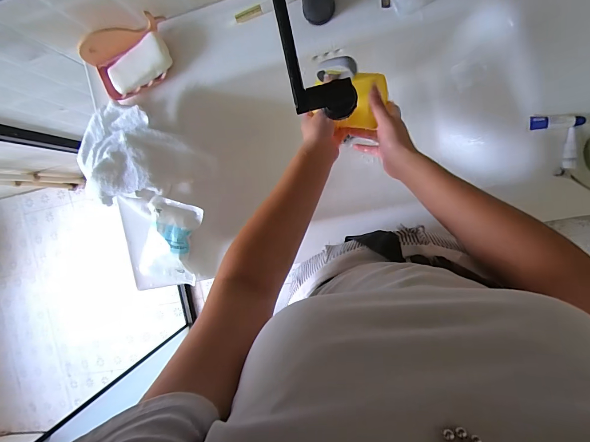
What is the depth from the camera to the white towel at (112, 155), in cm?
56.6
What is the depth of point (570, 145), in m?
0.474
